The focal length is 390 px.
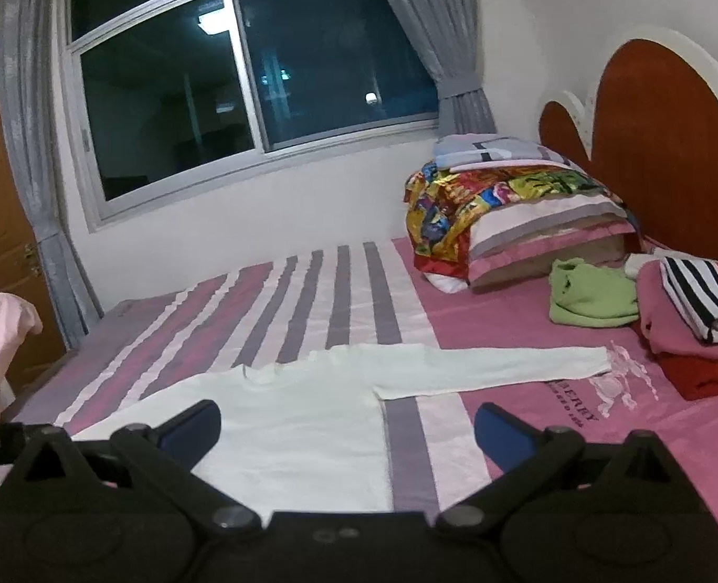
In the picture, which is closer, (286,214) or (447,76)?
(447,76)

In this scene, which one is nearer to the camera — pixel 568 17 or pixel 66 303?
pixel 568 17

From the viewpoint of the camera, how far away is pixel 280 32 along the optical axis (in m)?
1.374

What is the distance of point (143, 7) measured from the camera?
1.233 m

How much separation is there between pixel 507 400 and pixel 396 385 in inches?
6.99

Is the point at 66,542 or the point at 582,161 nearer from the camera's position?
the point at 66,542

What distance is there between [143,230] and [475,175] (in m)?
1.370

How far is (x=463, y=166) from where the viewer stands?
965 millimetres

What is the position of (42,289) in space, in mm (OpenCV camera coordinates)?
(-1634, -35, 1536)

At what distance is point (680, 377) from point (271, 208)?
1456 millimetres

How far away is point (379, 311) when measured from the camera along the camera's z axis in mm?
895

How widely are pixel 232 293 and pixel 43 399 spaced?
0.742m

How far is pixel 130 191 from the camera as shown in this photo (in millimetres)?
1514

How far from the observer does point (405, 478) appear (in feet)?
1.355

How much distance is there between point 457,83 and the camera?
51.99 inches

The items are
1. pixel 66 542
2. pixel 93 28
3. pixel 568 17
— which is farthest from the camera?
pixel 93 28

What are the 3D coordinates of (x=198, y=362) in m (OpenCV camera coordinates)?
(-0.366, 0.160, 0.831)

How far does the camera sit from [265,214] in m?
1.535

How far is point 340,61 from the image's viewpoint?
1439 mm

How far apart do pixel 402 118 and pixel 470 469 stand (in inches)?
57.29

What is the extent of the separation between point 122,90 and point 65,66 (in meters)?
0.397

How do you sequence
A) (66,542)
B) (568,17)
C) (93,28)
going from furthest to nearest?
(93,28) > (568,17) > (66,542)

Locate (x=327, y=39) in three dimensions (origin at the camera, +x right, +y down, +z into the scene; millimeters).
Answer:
(-127, -1068, 1402)
